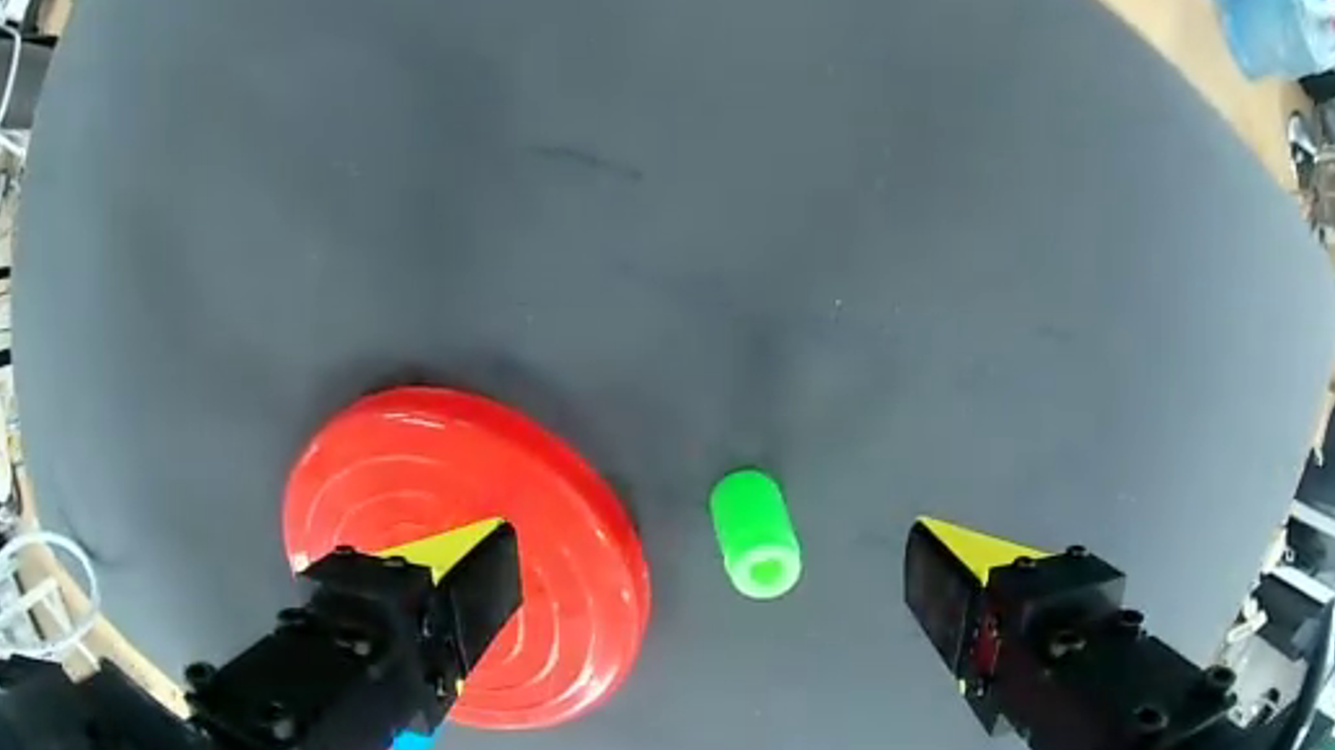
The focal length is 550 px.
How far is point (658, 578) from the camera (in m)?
0.215
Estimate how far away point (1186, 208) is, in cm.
21.7
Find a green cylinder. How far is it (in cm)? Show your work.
Pixel: (746, 503)
Edges: (720, 545), (789, 524)
Span in the image = √((789 − 720)² + (545 − 524)²) = 72 px
Physical span ≈ 2.4 cm
Distance from the camera = focal length × physical span ÷ span in the image = 550 × 2.4 ÷ 72 = 18.3 cm
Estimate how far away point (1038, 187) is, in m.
0.206
